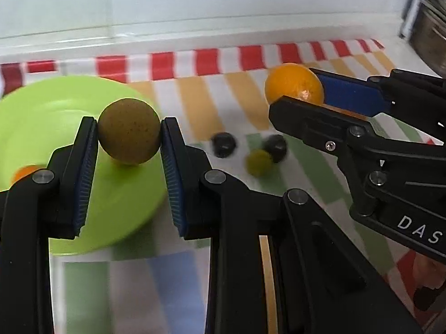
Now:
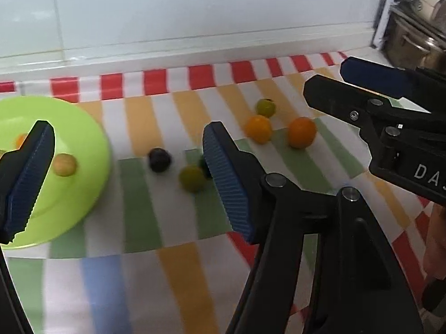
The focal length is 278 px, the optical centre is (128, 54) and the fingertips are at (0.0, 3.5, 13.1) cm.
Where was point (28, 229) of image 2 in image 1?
[88, 230]
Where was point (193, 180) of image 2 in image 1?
[260, 165]
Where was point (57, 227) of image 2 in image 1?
[123, 225]
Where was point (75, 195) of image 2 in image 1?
[139, 188]
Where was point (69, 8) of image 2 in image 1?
out of view
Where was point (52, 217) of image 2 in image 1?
[115, 214]
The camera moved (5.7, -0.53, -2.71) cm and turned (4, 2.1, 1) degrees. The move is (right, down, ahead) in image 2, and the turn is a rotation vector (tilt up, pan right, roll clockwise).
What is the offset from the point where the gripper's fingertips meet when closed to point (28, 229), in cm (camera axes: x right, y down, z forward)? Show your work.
Match in image 1: (88, 230)
Lens distortion: too large to triangulate
Estimated depth ≈ 20.9 cm
Right of the camera ≈ -9.4 cm
Down from the camera ≈ 16.3 cm
From the fingertips = (right, down, depth) − fingertips = (-9.4, 16.3, 20.9) − (0.0, 3.5, 13.1) = (-9.4, 12.8, 7.8) cm
Between the fingers? no
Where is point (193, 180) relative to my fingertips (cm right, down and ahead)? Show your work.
Match in image 1: (260, 165)
Lens distortion: too large to triangulate
Estimated depth ≈ 25.3 cm
Right of the camera ≈ 6.5 cm
Down from the camera ≈ 12.7 cm
From the fingertips = (right, down, depth) − fingertips = (6.5, 12.7, 25.3) − (0.0, 3.5, 13.1) = (6.5, 9.2, 12.2) cm
Between the fingers? no
